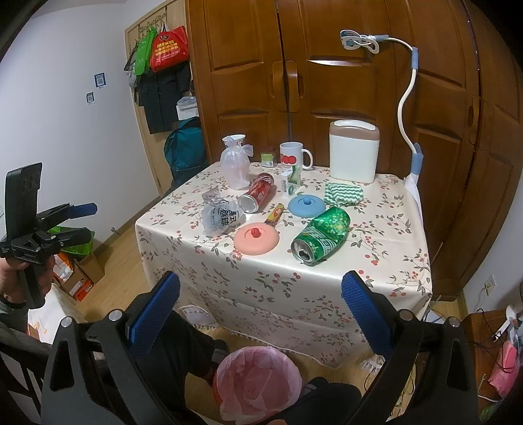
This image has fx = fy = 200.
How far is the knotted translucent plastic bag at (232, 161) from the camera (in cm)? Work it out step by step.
Physical span ≈ 8.4 cm
Endpoints: (220, 160), (249, 163)
Span in the image = √((249 - 220)² + (163 - 160)²) = 29 px
Distance = focal length × physical span / span in the image = 200 × 8.4 / 29 = 57.9 cm
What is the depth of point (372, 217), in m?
0.439
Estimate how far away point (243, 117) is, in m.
0.731
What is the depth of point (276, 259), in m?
0.380
